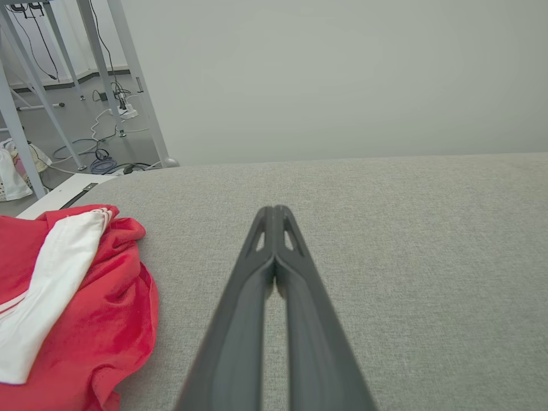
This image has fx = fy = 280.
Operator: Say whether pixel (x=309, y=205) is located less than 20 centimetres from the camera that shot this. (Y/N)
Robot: N
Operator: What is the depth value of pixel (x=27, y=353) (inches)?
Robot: 6.9 inches
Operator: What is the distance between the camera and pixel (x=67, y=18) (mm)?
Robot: 2346 millimetres
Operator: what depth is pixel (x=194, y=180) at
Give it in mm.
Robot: 436 millimetres
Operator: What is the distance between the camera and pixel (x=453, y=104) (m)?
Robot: 0.600 metres
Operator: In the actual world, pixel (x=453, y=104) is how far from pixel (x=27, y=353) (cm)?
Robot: 76.4 centimetres
